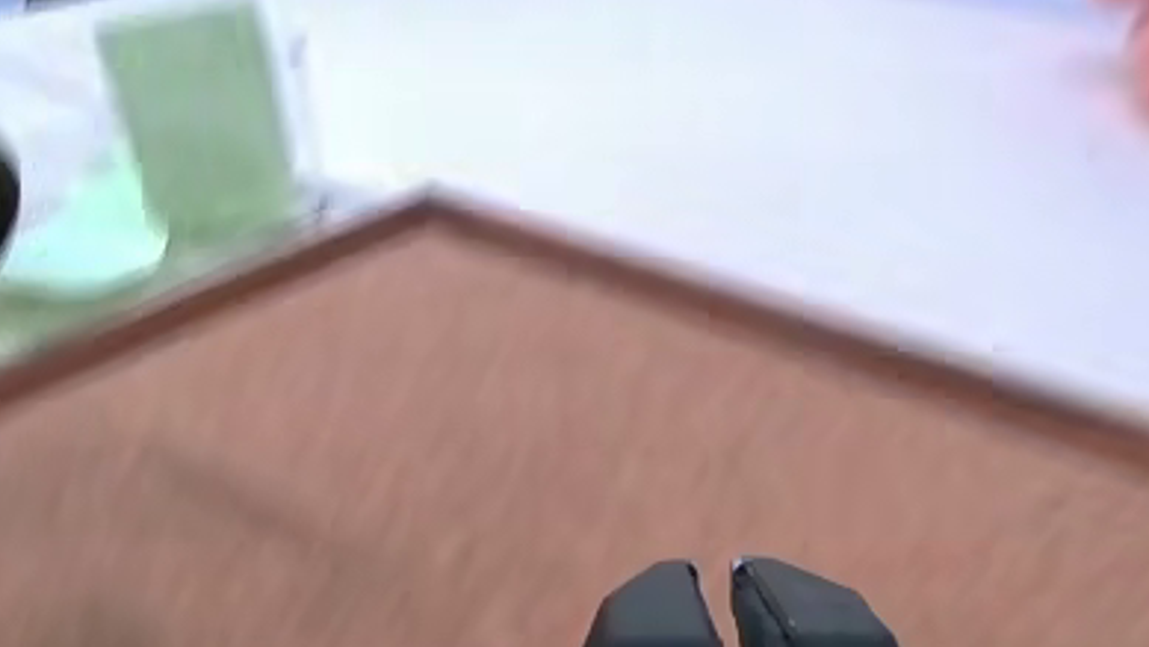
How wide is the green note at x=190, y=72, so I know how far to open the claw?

Roughly 4.6 cm.

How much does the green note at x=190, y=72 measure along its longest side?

Roughly 6.9 cm.

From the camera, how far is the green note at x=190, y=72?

Roughly 33.8 cm.

